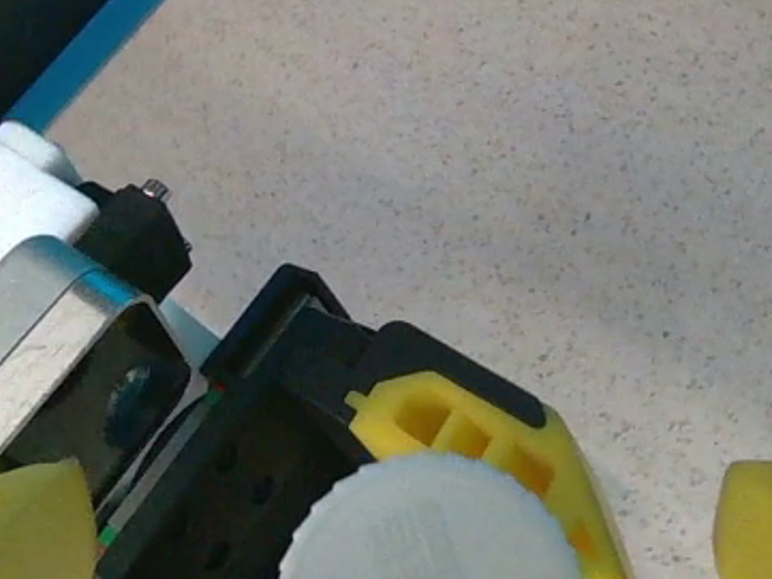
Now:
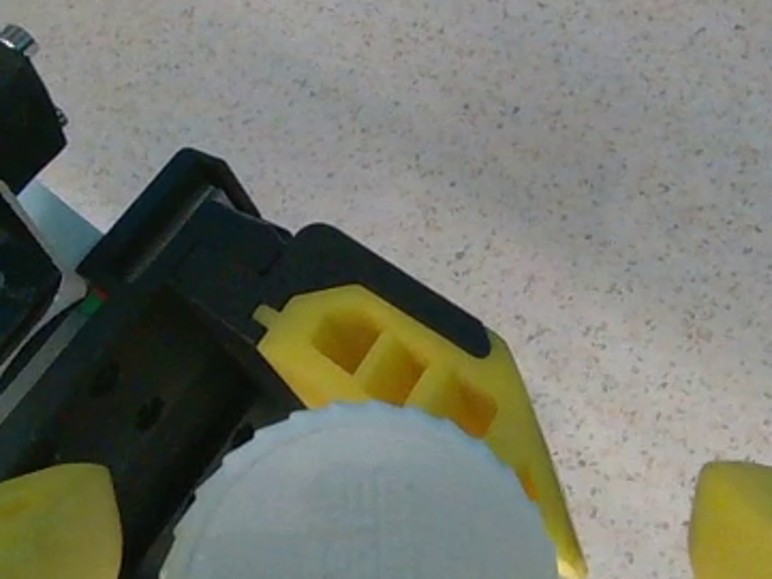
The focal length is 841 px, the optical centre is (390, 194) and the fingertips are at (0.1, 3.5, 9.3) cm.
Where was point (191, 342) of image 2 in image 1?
[294, 426]
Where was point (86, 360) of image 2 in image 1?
[209, 443]
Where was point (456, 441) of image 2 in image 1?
[497, 484]
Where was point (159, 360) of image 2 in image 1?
[269, 441]
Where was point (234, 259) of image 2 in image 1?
[327, 354]
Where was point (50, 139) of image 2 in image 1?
[180, 264]
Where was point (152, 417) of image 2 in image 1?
[266, 492]
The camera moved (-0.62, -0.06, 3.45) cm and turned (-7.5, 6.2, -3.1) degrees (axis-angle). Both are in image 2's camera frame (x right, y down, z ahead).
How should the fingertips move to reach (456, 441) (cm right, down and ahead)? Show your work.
Match in image 1: (497, 484)
Lens distortion: small
Without the rotation = (497, 484) rotated by (7.5, -6.2, 3.1) degrees = (391, 367)
Parallax in y = 367 - 441 = -74 px
Pixels from centre = 367 - 194 = 173 px
Depth = (focal length · move down - pixels from centre · move ahead) / parallax = (841 · (-0.06) - 173 · 3.45) / (-74) = (-50.46 - 596.85) / (-74) = -647.31 / (-74) = 8.7 cm
Right of the camera = (x - centre x) · depth / focal length = (456 - 390) · 8.7 / 841 = 0.7 cm
Down from the camera = (y - centre y) · depth / focal length = (441 - 194) · 8.7 / 841 = 2.6 cm
Offset = (right, down, depth) - fingertips = (0.7, 2.6, 8.7) - (0.1, 3.5, 9.3) = (0.6, -0.9, -0.6) cm
Between the fingers? maybe
